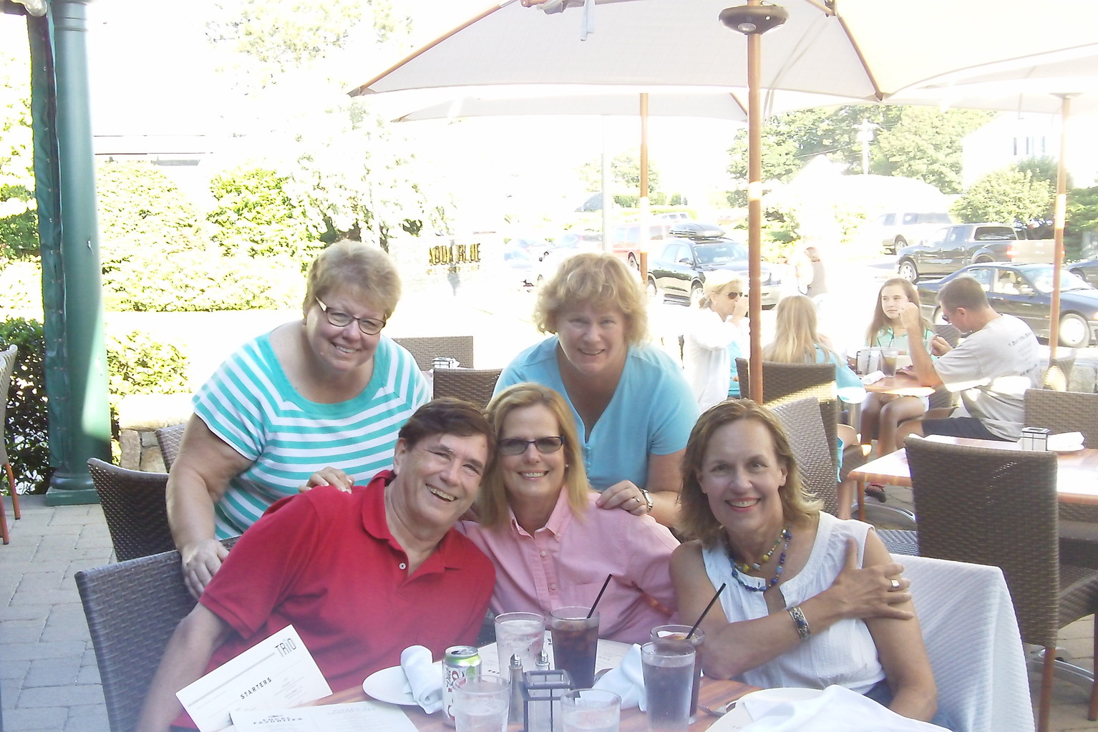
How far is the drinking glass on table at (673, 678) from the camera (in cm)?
170.2
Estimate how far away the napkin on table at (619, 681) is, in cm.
175.2
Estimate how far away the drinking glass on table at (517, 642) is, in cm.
180.0
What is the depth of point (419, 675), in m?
1.72
